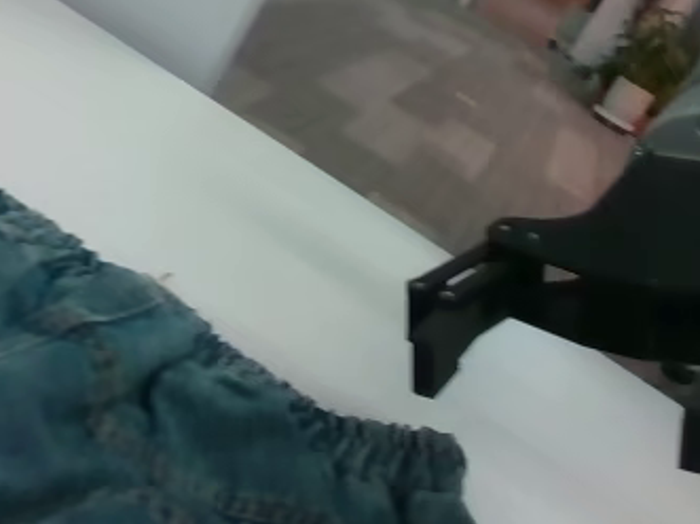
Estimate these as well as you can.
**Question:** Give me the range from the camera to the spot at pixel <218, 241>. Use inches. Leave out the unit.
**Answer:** 23.9

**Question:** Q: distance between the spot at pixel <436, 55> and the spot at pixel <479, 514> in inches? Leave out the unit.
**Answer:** 159.4

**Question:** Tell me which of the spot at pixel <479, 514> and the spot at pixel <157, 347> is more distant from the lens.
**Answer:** spot at pixel <479, 514>

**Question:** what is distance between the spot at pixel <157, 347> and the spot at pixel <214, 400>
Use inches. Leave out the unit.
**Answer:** 1.1

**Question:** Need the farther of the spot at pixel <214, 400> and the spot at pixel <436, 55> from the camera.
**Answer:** spot at pixel <436, 55>

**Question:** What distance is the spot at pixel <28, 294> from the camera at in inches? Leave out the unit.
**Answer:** 17.5

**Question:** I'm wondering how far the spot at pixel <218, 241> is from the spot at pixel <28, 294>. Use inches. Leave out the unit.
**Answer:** 6.7

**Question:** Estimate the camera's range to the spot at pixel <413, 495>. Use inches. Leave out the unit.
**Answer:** 17.9

